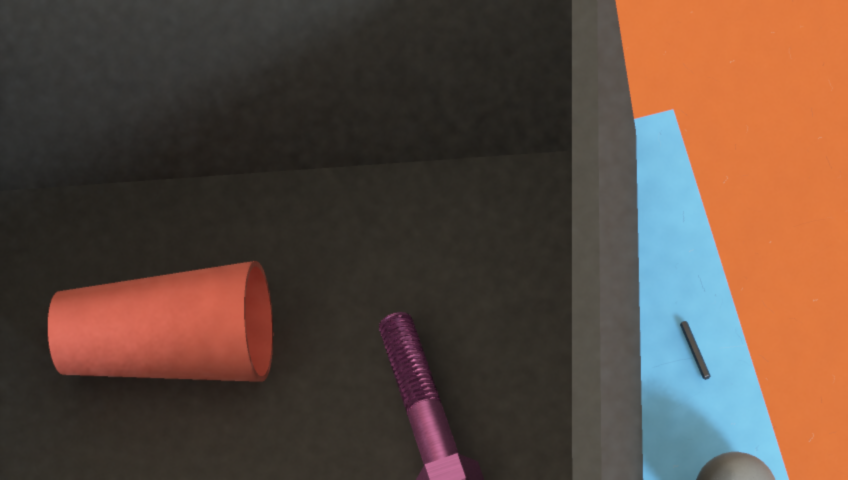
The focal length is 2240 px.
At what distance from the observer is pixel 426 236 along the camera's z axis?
1.290m

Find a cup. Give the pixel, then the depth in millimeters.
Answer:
(167, 326), 1215 millimeters

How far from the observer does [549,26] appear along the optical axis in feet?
3.970

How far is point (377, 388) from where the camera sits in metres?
1.240

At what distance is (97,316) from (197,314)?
5.8cm

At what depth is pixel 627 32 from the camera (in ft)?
7.112

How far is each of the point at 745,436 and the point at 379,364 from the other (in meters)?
0.207

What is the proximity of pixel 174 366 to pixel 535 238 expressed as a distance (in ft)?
0.716

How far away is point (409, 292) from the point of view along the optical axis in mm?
1271

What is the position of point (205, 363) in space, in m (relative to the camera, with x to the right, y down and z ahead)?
(-0.119, 0.067, 1.219)

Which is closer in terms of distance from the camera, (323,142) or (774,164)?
(323,142)

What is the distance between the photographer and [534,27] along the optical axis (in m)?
1.211

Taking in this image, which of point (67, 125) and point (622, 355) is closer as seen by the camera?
point (622, 355)

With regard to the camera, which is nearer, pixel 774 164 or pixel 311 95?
pixel 311 95

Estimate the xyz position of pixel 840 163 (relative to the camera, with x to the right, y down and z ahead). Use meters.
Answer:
(0.380, -0.070, 2.043)

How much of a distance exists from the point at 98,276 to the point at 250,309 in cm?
10.6

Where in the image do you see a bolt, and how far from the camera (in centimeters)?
(424, 403), 120.0 centimeters

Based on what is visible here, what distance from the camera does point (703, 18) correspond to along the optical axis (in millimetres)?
2161

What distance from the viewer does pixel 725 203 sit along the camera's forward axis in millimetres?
2041
